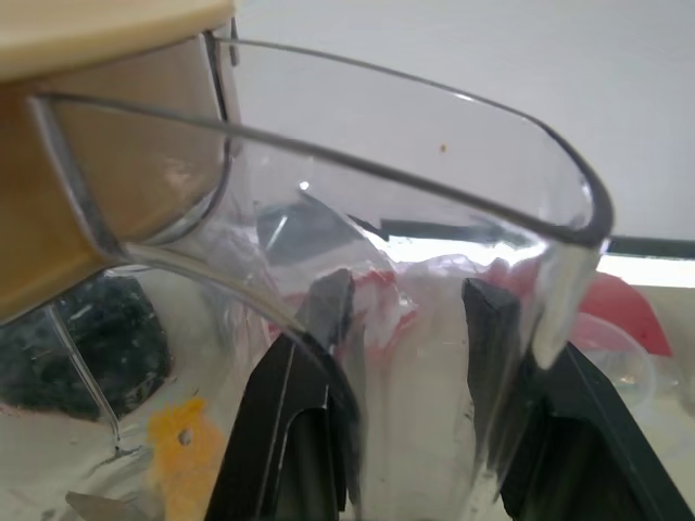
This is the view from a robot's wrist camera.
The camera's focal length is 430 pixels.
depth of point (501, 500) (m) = 0.077
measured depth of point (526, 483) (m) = 0.069
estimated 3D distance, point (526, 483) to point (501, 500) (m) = 0.011
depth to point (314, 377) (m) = 0.068
